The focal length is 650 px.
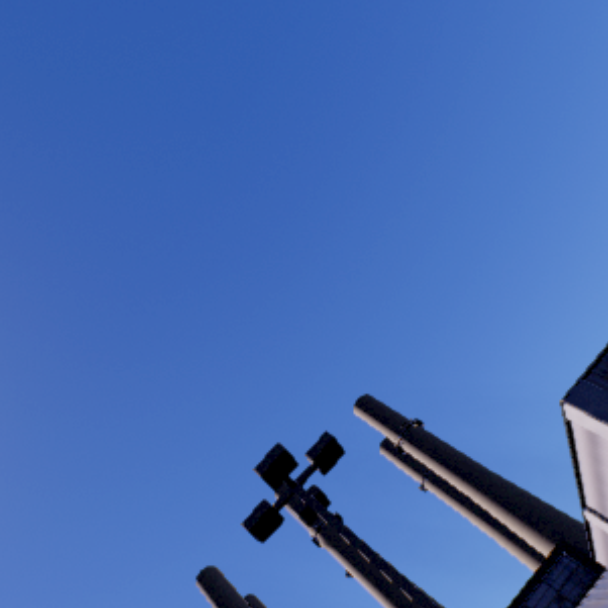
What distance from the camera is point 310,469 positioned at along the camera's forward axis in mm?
12561

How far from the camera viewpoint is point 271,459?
1164 centimetres

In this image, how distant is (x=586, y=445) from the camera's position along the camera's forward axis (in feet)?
70.6

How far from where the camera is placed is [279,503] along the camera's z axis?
12315 mm
